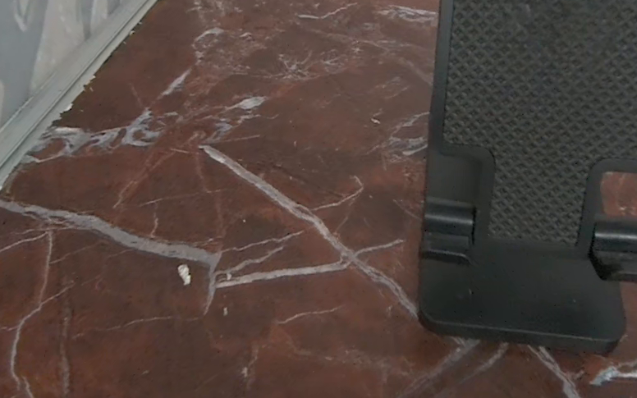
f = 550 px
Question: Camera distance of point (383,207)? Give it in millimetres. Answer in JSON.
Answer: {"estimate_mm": 227}

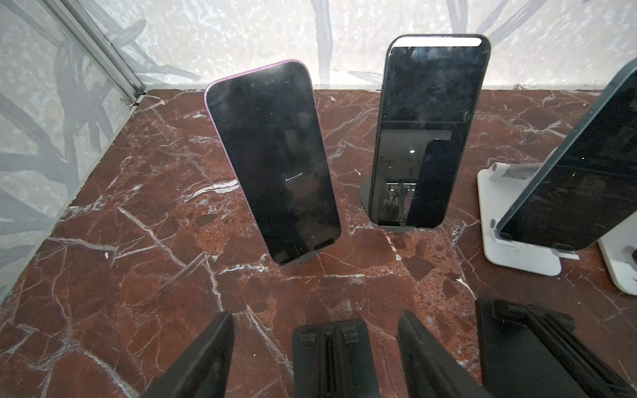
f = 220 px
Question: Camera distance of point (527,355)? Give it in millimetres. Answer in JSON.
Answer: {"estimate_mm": 189}

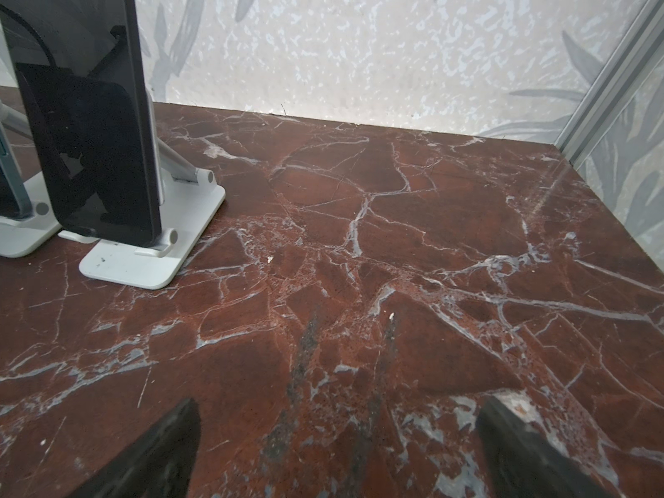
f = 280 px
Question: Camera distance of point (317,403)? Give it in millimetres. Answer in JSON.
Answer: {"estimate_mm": 161}

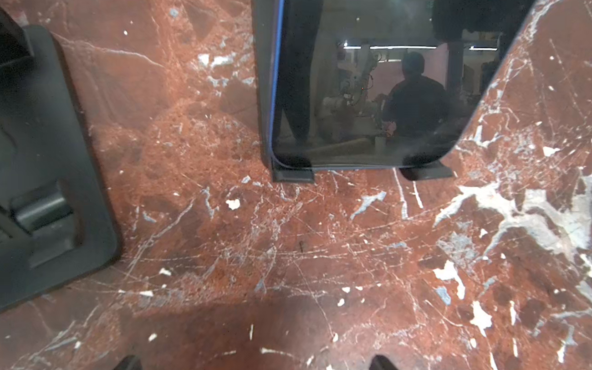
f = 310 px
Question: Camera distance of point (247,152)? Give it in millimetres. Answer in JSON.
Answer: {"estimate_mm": 150}

